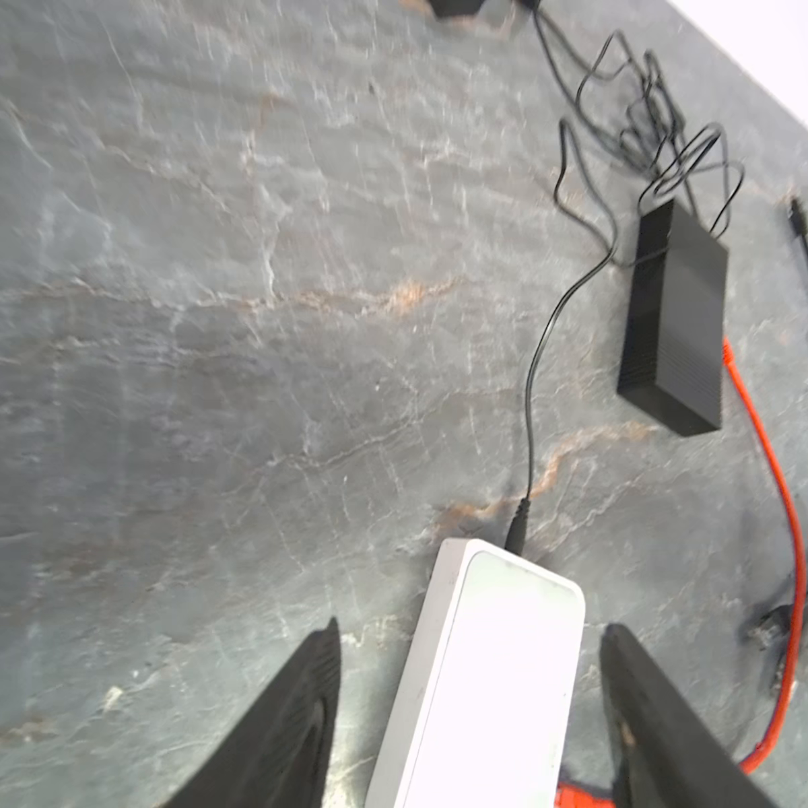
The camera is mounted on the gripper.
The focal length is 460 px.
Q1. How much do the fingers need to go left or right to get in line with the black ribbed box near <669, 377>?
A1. Right 12.8 cm.

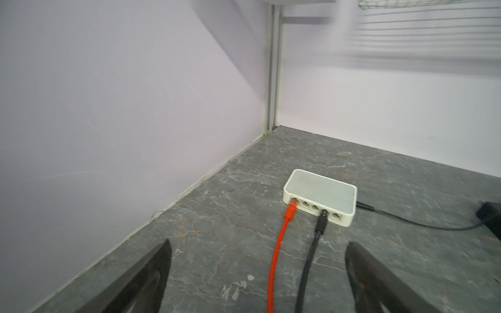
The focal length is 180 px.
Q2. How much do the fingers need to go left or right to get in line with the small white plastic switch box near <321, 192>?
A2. Right 10.9 cm.

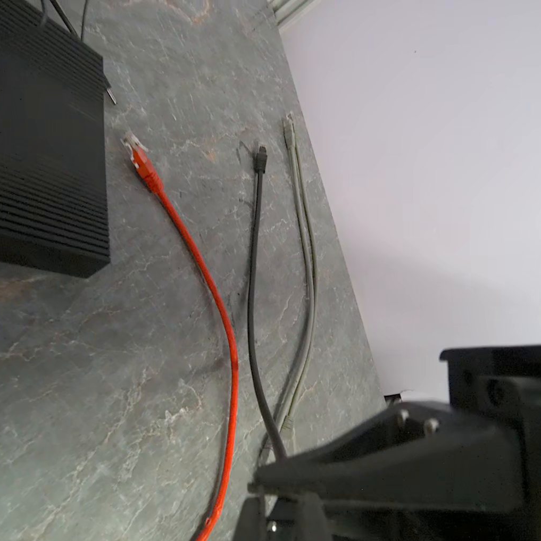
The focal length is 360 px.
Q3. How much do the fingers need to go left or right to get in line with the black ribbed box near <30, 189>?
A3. Left 12.1 cm.

